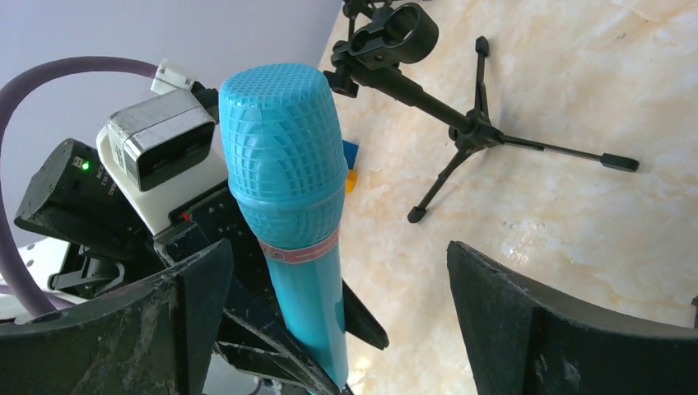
Q1. Distance from the surface at [389, 73] to the surface at [411, 341] (inches)?
A1. 10.7 inches

Q2. Pick the farther one: the surface at [389, 73] or the surface at [411, 341].
A2. the surface at [411, 341]

Q3. Check whether the distance from the camera to the surface at [182, 171] is below 20 inches.
A3. yes

Q4. Range to the surface at [103, 229] (inches)?
A4. 8.8 inches

Q5. Which lies at the greater depth: the surface at [112, 35] or the surface at [542, 286]?
A5. the surface at [112, 35]

